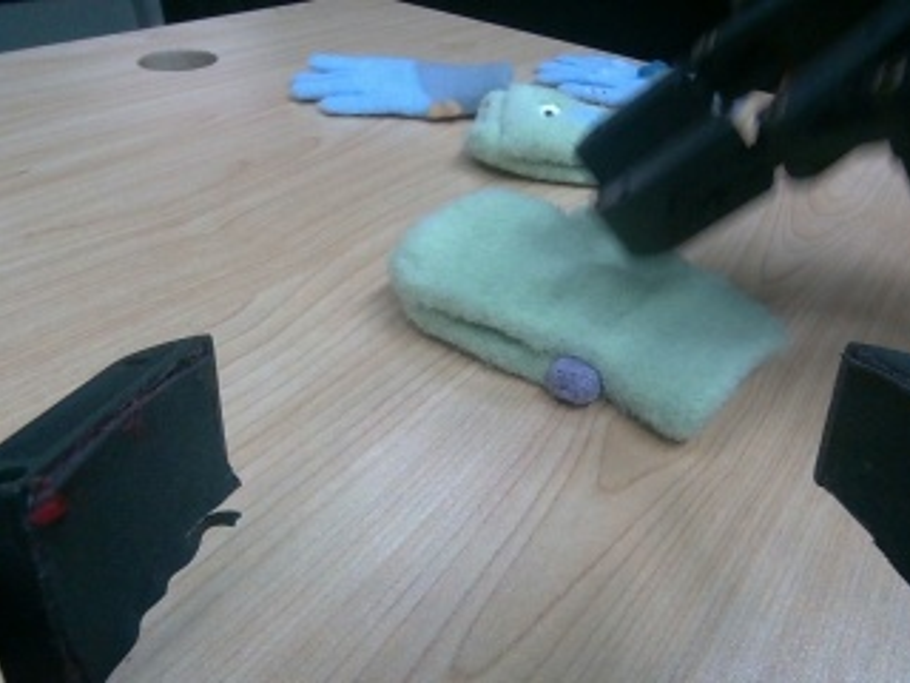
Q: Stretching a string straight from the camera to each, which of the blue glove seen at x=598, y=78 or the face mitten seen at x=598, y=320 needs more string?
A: the blue glove
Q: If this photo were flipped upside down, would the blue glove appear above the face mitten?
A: no
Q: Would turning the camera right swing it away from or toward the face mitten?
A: toward
